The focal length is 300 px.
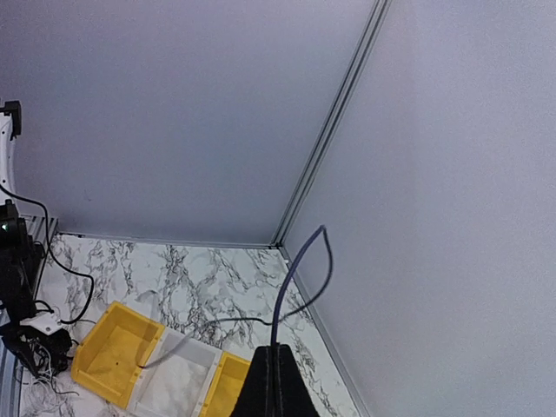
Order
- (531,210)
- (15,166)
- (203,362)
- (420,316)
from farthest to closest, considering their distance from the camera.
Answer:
(15,166) → (203,362) → (420,316) → (531,210)

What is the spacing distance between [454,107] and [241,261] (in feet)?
2.27

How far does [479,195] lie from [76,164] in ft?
2.98

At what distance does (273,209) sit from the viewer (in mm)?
970

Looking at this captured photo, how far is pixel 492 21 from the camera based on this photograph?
391 millimetres

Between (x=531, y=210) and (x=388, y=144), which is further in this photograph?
(x=388, y=144)

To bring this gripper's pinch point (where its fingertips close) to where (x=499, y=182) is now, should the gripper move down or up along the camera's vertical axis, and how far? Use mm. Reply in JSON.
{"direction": "up", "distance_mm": 91}

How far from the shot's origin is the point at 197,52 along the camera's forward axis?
0.62 m

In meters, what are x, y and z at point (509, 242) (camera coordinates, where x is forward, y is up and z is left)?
(0.376, -0.059, -0.387)

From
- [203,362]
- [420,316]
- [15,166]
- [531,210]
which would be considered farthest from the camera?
[15,166]

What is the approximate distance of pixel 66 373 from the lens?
42.0cm

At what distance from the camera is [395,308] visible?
1.888 ft

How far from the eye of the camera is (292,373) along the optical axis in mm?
74

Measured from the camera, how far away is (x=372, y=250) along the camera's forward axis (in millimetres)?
663

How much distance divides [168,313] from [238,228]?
15.50 inches

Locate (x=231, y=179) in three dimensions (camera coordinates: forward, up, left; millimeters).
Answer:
(856, 78, 113)

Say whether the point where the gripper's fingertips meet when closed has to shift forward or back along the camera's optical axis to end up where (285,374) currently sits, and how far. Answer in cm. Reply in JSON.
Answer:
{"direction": "back", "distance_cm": 2.0}

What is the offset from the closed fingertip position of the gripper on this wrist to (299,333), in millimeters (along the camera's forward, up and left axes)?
(629, -273, -72)

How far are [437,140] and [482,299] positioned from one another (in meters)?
0.32

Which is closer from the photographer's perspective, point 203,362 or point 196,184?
point 203,362

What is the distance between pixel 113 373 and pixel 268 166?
2.191 ft

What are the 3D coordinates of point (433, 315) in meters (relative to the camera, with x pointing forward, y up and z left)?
(0.489, -0.209, -0.312)

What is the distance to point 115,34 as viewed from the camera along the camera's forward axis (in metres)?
0.53

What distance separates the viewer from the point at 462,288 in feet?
1.46

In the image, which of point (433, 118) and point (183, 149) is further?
point (183, 149)

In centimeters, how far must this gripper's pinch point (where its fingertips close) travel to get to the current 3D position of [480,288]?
48.7

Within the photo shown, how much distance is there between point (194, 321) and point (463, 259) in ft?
1.91
